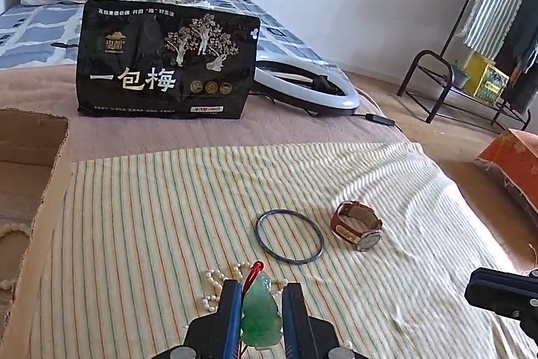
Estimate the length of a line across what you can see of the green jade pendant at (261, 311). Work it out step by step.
Actual size: about 3.0 cm
Edges: (261, 272), (261, 349)
Apparent size = 349 - 272 = 77 px
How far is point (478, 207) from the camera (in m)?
1.224
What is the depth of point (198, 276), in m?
0.266
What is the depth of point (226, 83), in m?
0.418
